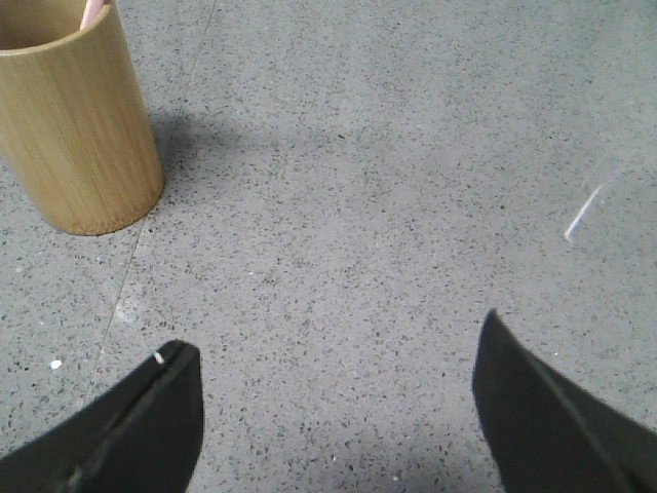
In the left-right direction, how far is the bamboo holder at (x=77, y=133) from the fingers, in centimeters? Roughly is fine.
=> left 13
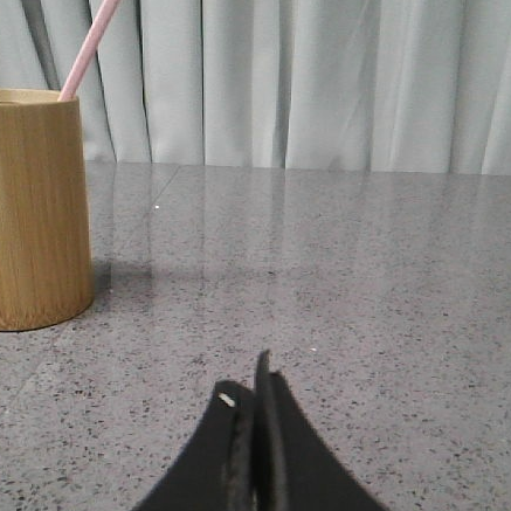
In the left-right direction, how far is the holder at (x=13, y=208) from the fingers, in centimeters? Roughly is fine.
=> left 13
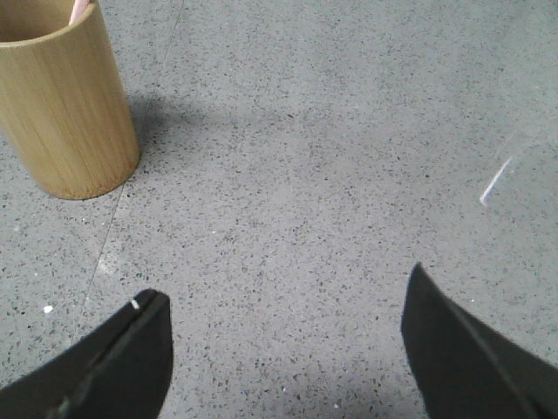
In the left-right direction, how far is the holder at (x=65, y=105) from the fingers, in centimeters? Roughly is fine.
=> left 12
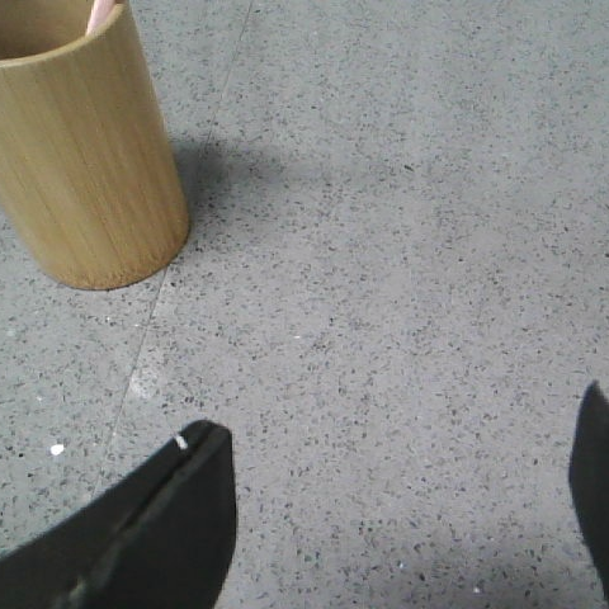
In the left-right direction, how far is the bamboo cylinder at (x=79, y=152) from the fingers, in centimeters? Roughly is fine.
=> left 12
